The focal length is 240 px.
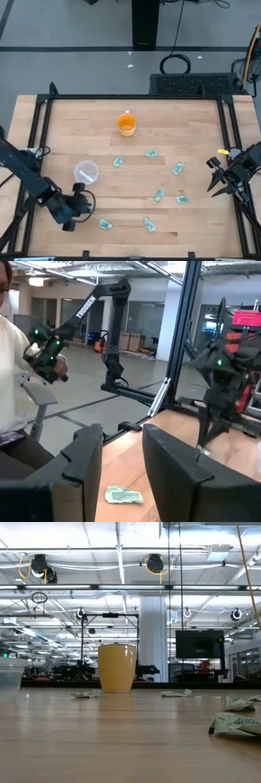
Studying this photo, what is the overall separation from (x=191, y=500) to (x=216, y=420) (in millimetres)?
505

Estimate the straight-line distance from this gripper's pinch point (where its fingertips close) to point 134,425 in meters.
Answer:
0.525

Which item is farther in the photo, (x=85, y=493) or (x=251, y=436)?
(x=251, y=436)

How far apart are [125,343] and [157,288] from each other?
1281mm

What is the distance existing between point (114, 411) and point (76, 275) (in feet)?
11.229

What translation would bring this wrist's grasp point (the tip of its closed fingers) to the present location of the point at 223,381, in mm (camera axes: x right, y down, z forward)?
(200, -40, 419)

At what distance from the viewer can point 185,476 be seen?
0.067m

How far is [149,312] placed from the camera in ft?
16.522

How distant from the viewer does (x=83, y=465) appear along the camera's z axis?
0.215 ft

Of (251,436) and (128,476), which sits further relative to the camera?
(251,436)

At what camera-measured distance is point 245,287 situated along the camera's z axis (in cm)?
469.6

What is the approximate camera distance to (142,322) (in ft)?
16.741

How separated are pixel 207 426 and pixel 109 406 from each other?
279.3cm

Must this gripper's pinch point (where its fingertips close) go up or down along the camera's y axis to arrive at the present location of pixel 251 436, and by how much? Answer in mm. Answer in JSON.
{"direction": "down", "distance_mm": 105}

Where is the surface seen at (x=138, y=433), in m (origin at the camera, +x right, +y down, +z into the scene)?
(0.019, 0.107, 0.599)

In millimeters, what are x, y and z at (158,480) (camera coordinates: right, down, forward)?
(10, 32, 87)

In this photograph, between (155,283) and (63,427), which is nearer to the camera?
(63,427)

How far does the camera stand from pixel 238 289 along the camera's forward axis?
4734mm

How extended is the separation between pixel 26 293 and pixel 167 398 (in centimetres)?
501.6

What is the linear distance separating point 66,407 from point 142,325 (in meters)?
2.852

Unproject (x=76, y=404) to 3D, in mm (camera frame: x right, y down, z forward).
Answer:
(-757, 187, 3200)

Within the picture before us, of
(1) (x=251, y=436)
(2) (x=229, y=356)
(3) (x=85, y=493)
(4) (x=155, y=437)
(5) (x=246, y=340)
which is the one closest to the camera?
(3) (x=85, y=493)

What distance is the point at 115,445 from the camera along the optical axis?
52.0cm

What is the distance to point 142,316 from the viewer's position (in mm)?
5087

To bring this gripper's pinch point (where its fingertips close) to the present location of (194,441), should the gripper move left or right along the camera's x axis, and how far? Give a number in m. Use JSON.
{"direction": "right", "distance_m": 0.161}

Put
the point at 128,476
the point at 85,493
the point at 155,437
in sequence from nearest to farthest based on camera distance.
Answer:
the point at 85,493 < the point at 155,437 < the point at 128,476

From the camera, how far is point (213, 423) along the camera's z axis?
21.50 inches
